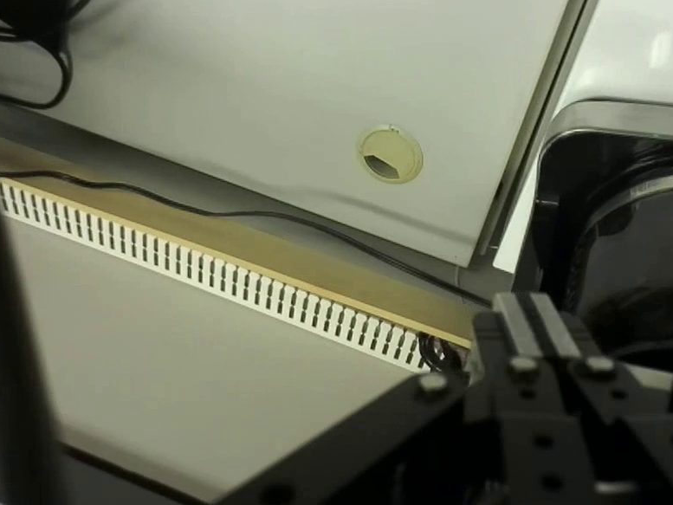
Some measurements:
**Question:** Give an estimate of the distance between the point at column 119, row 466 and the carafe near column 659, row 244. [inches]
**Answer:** ~17.3 inches

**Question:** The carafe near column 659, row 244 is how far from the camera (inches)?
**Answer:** ~12.5 inches

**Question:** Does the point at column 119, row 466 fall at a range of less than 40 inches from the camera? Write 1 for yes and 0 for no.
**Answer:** 1

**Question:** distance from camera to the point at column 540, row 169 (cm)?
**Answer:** ~39.8 centimetres

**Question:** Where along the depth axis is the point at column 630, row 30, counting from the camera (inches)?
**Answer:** ~15.1 inches

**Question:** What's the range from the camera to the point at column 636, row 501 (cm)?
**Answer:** ~9.0 centimetres

